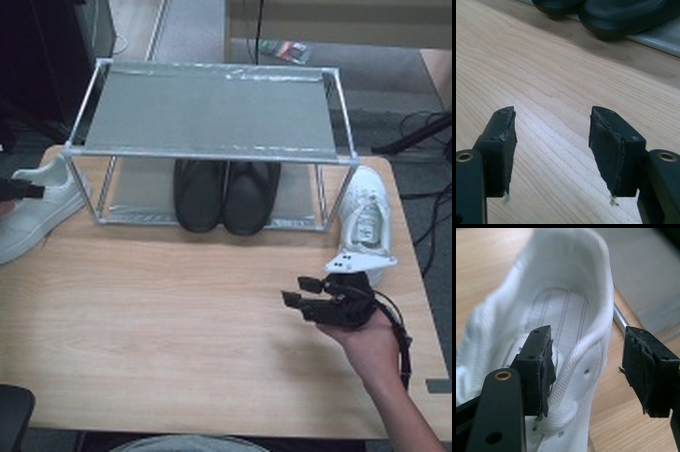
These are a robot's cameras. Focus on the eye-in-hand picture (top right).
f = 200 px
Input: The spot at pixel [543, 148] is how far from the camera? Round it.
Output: 0.19 metres
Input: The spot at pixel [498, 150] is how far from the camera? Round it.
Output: 0.07 metres
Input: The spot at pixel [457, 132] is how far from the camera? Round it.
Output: 0.21 metres
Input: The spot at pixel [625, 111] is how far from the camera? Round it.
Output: 0.21 metres
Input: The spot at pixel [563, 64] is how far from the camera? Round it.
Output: 0.25 metres
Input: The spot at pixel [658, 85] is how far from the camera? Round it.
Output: 0.22 metres
